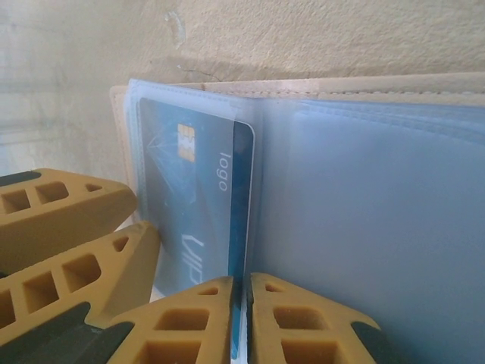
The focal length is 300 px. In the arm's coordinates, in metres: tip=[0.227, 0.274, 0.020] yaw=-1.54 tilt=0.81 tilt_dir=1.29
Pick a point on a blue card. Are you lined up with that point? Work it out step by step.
Blue card: pixel (193, 208)
Going straight down, the gripper lands at: (250, 283)
Gap right in the picture ≈ -0.026 m
Gap up in the picture ≈ 0.020 m
Picture right, in the arm's axes = (cos(yaw), sin(yaw)) = (cos(-1.54), sin(-1.54)) = (0.031, -1.000)
Picture up, in the arm's axes = (-sin(yaw), cos(yaw)) = (1.000, 0.031)
Move = gap right * picture right + gap up * picture up = -0.026 * (0.031, -1.000) + 0.020 * (1.000, 0.031) = (0.019, 0.027) m
New position = tip + move = (0.227, 0.274) + (0.019, 0.027) = (0.246, 0.301) m
Distance to move = sqrt(0.019^2 + 0.027^2) = 0.033 m
Lined up (within 0.02 m)? 0.033 >= 0.02, so no
